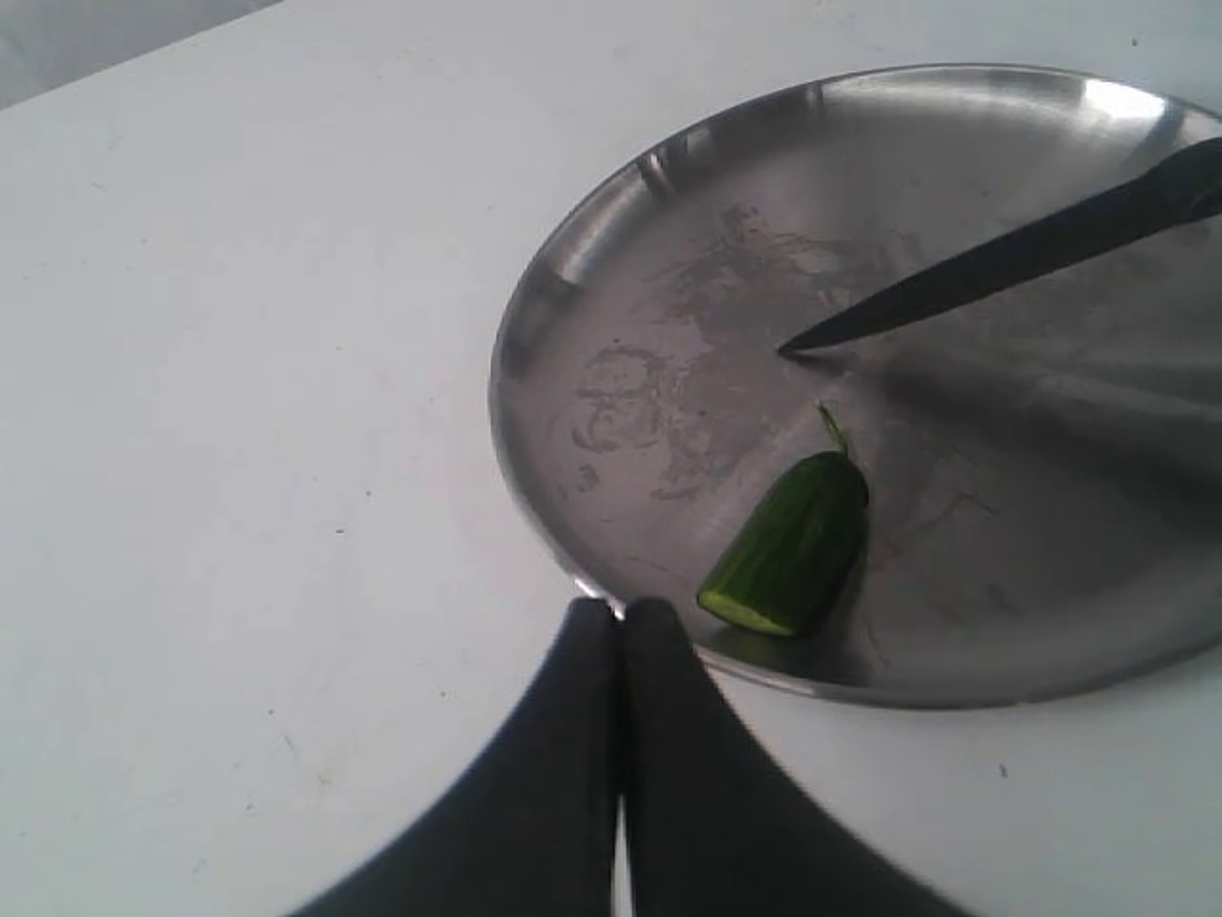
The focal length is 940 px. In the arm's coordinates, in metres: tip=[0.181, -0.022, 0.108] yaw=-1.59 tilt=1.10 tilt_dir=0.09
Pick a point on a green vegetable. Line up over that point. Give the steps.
Green vegetable: pixel (778, 577)
Spot straight below the gripper: (720, 898)
Offset right in the picture ≈ 0.020 m
Offset up in the picture ≈ 0.055 m
Picture right, in the arm's axes = (cos(yaw), sin(yaw)) = (cos(-1.59), sin(-1.59)) = (-0.019, -1.000)
Picture up, in the arm's axes = (-sin(yaw), cos(yaw)) = (1.000, -0.019)
Move = offset right × picture right + offset up × picture up = 0.020 × (-0.019, -1.000) + 0.055 × (1.000, -0.019) = (0.055, -0.021) m
Goal = tip + move = (0.181, -0.022) + (0.055, -0.021) = (0.236, -0.043) m
Length of the move = √(0.055² + (-0.021)²) = 0.059 m
Lined up before moving (within 0.02 m)? 0.059 ≥ 0.02, so no
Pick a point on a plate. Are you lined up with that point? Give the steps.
Plate: pixel (1033, 428)
Spot straight below the gripper: (720, 898)
Offset right in the picture ≈ 0.092 m
Offset up in the picture ≈ 0.109 m
Picture right, in the arm's axes = (cos(yaw), sin(yaw)) = (cos(-1.59), sin(-1.59)) = (-0.019, -1.000)
Picture up, in the arm's axes = (-sin(yaw), cos(yaw)) = (1.000, -0.019)
Move = offset right × picture right + offset up × picture up = 0.092 × (-0.019, -1.000) + 0.109 × (1.000, -0.019) = (0.107, -0.094) m
Goal = tip + move = (0.181, -0.022) + (0.107, -0.094) = (0.288, -0.116) m
Length of the move = √(0.107² + (-0.094)²) = 0.142 m
Lined up (within 0.02 m)? 0.142 ≥ 0.02, so no
